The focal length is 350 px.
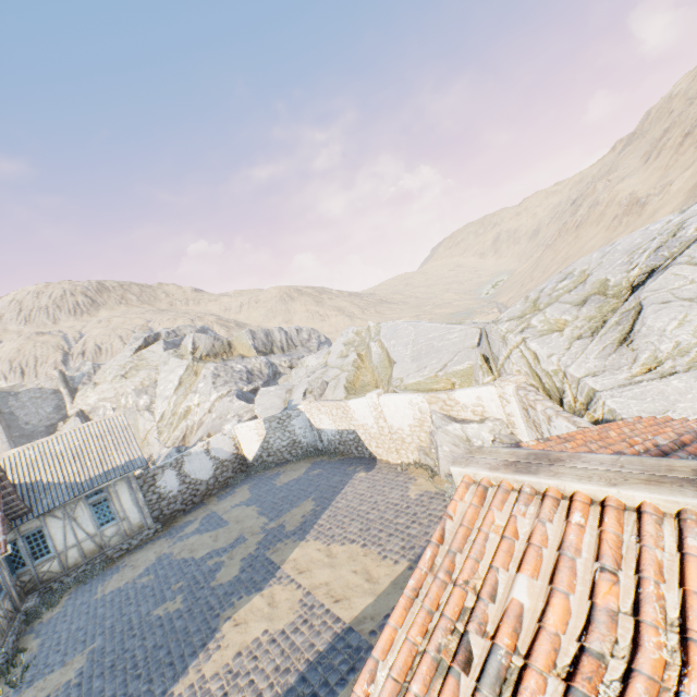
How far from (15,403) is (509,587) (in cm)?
5760

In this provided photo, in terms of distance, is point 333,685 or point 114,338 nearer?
point 333,685

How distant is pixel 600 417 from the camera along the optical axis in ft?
24.5

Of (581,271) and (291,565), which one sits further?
(581,271)

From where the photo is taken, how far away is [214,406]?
30609 mm

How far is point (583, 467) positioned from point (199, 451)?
21468mm

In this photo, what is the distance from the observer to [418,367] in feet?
58.2

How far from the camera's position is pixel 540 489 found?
2652mm

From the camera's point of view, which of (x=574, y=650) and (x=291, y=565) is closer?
(x=574, y=650)

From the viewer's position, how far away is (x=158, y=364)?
4494cm

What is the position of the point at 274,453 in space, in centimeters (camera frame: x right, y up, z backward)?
(-461, -660, -2188)

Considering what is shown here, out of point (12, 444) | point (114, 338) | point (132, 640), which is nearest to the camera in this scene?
point (132, 640)

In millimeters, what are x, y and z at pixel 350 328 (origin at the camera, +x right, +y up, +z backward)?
(156, 1929, -33375)

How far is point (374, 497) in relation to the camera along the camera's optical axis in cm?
1306

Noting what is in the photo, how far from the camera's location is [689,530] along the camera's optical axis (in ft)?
6.16

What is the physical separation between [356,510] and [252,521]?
17.1ft

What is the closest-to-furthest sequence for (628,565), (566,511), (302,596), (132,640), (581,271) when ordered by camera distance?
1. (628,565)
2. (566,511)
3. (302,596)
4. (132,640)
5. (581,271)

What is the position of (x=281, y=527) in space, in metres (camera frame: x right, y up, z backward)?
(-2.57, -6.88, -13.38)

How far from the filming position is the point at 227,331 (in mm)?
78562

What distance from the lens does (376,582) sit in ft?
28.7

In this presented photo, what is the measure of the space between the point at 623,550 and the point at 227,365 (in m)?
36.3

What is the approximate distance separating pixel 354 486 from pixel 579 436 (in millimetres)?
11778

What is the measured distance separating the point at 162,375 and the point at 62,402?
1602 centimetres
